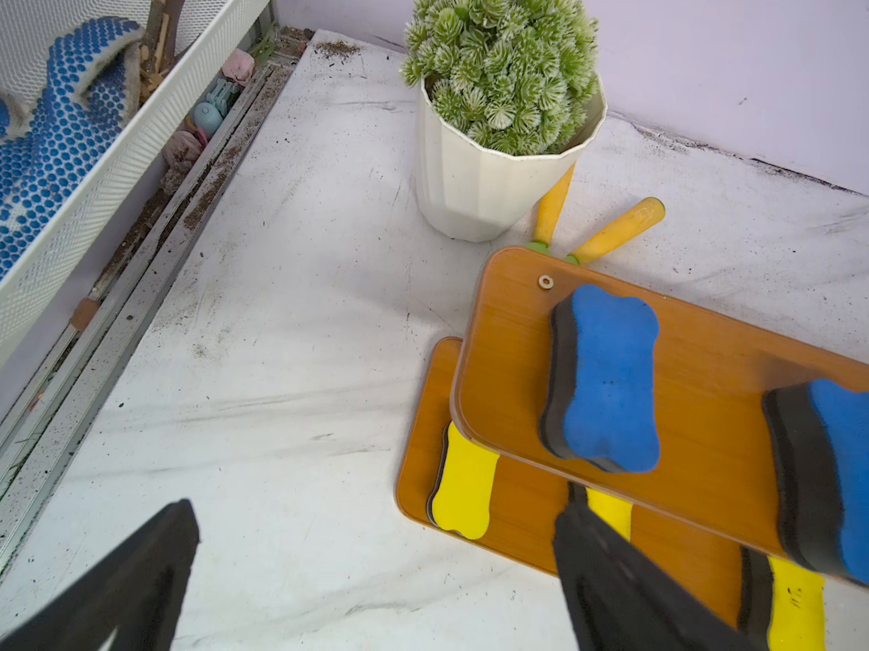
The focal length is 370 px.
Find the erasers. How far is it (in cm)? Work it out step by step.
Position in the image: (605, 376)
Endpoints: (599, 287), (599, 469)
Span in the image = 469 − 287 = 182 px
Physical span ≈ 7.1 cm
Distance = focal length × physical span ÷ span in the image = 370 × 7.1 ÷ 182 = 14.4 cm
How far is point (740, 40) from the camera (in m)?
0.35
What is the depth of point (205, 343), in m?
0.31
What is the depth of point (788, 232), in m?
0.40
